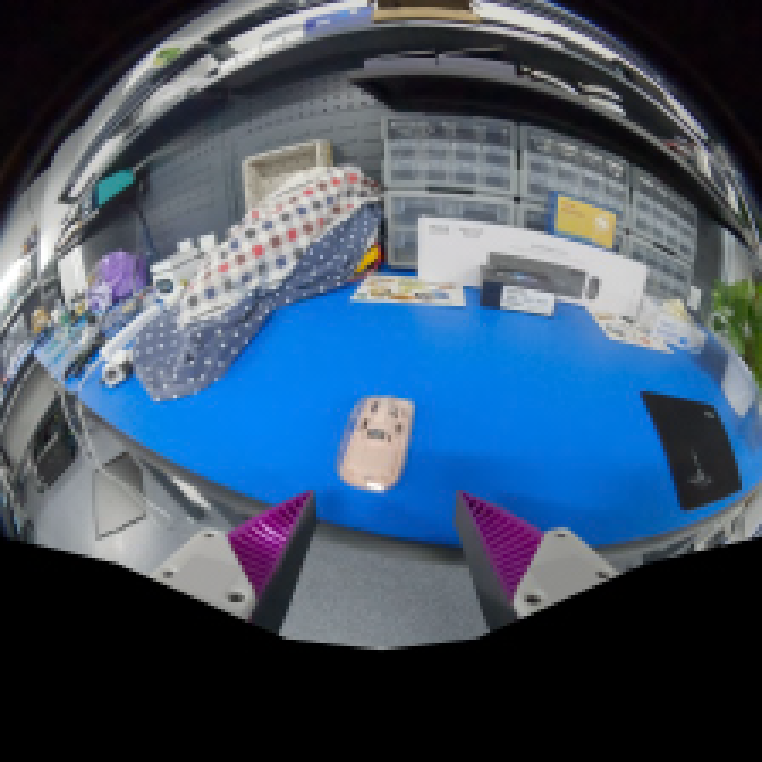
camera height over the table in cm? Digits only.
21.9
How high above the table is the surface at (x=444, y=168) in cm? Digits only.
25.6
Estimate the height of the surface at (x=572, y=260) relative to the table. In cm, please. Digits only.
10.0
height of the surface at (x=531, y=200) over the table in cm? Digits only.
20.5
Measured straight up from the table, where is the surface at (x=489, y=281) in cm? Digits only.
5.2
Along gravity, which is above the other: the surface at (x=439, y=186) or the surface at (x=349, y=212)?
surface at (x=439, y=186)
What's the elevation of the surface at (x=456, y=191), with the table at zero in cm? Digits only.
20.1
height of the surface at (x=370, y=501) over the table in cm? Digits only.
0.0
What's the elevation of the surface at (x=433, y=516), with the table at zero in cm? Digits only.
0.0
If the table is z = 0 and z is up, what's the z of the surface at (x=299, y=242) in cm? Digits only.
11.7
